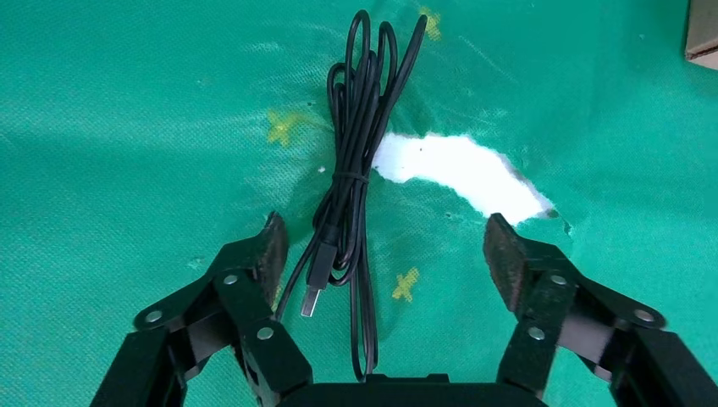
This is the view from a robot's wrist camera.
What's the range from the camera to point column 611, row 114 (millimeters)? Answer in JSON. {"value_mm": 202}
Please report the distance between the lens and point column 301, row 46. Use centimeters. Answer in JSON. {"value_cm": 16.7}
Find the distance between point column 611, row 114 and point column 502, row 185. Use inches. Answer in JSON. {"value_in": 3.1}
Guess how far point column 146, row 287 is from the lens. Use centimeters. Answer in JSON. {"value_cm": 15.4}
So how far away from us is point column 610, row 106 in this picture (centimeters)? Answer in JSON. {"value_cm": 20.2}
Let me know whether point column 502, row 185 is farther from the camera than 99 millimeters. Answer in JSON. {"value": true}
